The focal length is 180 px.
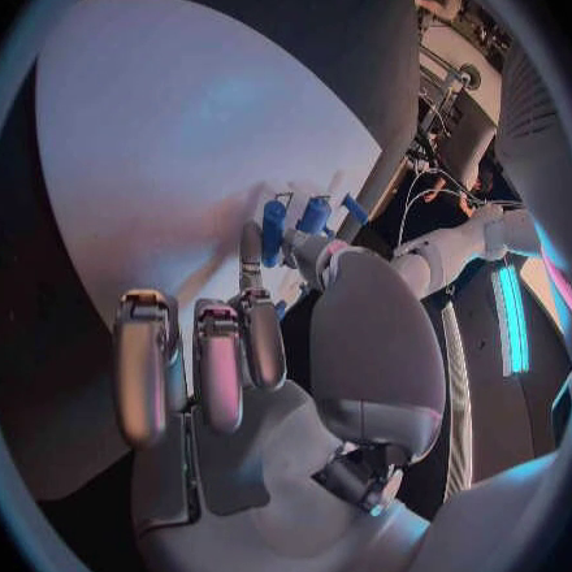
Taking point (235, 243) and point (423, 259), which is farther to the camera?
point (423, 259)

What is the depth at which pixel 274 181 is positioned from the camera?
0.384 feet

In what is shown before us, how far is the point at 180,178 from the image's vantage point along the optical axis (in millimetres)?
65

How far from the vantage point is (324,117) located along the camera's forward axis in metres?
0.108

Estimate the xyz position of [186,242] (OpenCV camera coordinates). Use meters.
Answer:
(-0.058, -0.020, 0.091)

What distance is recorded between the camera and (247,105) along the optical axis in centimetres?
6.6

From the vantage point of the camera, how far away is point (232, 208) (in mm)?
103

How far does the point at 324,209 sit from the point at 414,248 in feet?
1.119

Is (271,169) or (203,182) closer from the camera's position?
(203,182)

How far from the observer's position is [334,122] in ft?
0.391

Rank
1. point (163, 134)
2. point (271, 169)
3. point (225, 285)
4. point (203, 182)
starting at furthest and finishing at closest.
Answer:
point (225, 285) → point (271, 169) → point (203, 182) → point (163, 134)

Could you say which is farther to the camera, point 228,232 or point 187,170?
point 228,232

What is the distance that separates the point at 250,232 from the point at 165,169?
0.227 ft

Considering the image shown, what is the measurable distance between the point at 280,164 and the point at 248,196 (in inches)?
1.13

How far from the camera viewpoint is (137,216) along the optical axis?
0.191 ft

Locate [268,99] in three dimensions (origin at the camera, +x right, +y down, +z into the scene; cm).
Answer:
(-0.8, -7.7, 7.1)

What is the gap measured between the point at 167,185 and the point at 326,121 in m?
0.120

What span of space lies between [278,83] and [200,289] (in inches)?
4.80

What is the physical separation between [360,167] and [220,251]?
0.748 ft

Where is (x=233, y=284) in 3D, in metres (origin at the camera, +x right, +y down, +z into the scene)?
(-0.050, -0.001, 0.161)

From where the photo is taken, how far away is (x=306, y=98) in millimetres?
85

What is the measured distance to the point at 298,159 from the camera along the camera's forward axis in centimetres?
11.9

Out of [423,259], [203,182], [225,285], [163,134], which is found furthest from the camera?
[423,259]
